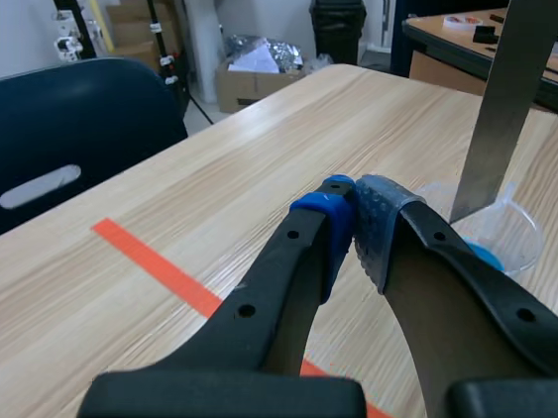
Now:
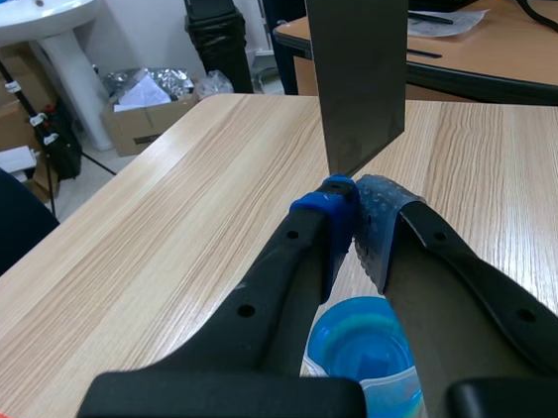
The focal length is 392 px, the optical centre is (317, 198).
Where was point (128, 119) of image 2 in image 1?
[237, 80]
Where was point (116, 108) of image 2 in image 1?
[230, 67]
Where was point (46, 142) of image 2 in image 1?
[167, 82]
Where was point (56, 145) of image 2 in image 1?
[174, 86]
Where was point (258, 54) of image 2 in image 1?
[369, 49]
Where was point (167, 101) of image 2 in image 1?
[276, 72]
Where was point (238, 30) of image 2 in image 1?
[358, 21]
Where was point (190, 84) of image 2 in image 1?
[300, 62]
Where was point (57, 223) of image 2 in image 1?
[186, 137]
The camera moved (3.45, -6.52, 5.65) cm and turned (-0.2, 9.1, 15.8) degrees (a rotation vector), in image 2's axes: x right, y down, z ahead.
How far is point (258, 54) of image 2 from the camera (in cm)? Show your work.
In image 1: (369, 49)
Lens distortion: small
Without the rotation = (369, 49) rotated by (0.2, -9.1, -15.8) degrees = (265, 47)
Parallax in x = 265 - 258 = 7 px, too small to triangulate
Depth ≈ 243.4 cm
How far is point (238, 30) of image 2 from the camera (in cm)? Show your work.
In image 1: (358, 21)
Lens distortion: small
Without the rotation = (358, 21) rotated by (0.2, -9.1, -15.8) degrees = (246, 22)
Parallax in x = 246 - 238 = 8 px, too small to triangulate
Depth ≈ 210.1 cm
